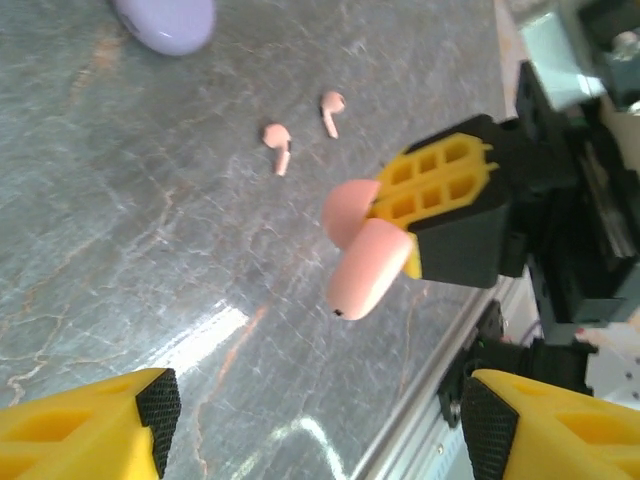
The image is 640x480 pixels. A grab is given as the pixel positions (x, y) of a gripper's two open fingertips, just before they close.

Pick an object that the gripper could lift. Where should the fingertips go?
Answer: [[235, 110], [306, 159]]

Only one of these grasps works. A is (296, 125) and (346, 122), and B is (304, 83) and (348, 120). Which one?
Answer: B

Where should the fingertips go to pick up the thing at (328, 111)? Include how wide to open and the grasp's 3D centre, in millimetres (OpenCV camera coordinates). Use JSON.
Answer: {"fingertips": [[300, 105], [350, 106]], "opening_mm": 57, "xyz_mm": [9, -101, 293]}

